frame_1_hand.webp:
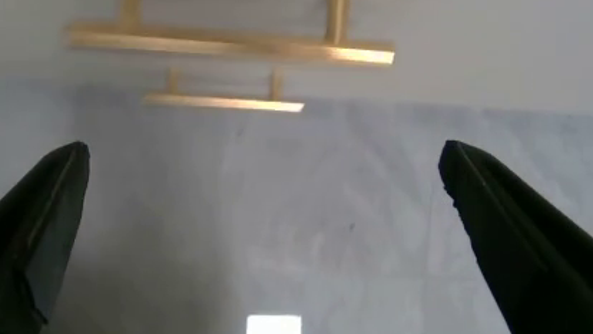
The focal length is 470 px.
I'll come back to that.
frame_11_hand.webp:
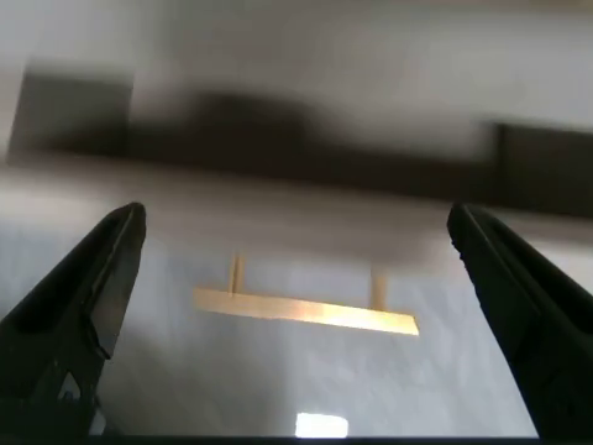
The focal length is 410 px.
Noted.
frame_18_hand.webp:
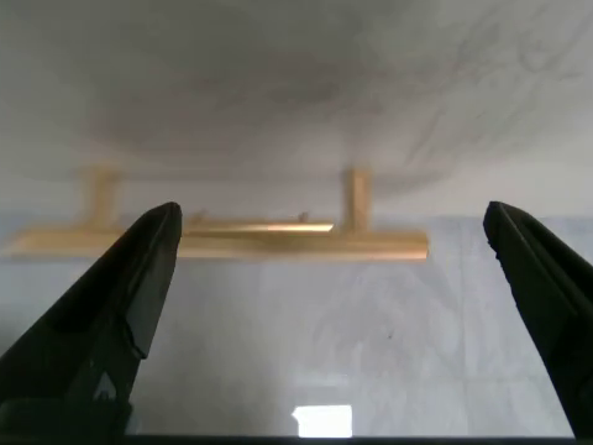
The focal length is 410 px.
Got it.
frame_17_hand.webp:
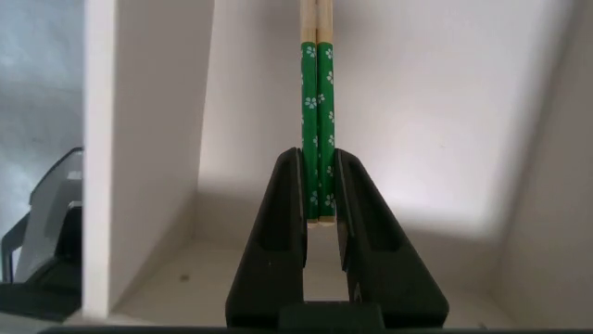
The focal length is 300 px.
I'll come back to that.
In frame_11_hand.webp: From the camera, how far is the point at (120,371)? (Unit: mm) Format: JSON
{"value_mm": 649}
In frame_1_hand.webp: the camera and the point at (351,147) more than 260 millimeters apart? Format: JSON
{"value": true}
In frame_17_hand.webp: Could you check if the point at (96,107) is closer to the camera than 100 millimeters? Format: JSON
{"value": false}
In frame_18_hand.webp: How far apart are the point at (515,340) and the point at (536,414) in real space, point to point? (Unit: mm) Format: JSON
{"value_mm": 107}
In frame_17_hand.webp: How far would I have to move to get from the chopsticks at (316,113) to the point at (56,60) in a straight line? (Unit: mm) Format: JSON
{"value_mm": 817}
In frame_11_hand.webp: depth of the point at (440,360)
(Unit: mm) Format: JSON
{"value_mm": 662}
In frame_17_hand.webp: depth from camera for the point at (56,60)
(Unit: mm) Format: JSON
{"value_mm": 699}
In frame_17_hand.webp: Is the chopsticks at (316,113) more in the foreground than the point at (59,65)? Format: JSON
{"value": true}
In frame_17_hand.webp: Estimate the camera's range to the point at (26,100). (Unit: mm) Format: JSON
{"value_mm": 731}
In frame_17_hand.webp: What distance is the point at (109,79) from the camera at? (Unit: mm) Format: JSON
{"value_mm": 190}
